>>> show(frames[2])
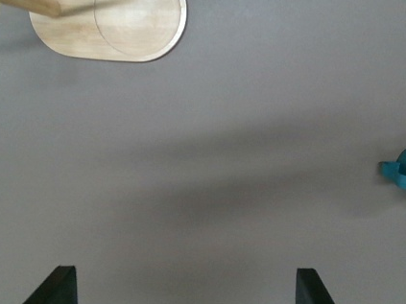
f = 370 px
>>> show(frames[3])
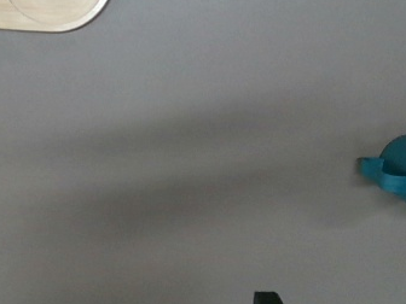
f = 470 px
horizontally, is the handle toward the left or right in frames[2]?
Right.
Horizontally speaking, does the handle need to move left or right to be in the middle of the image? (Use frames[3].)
Left.
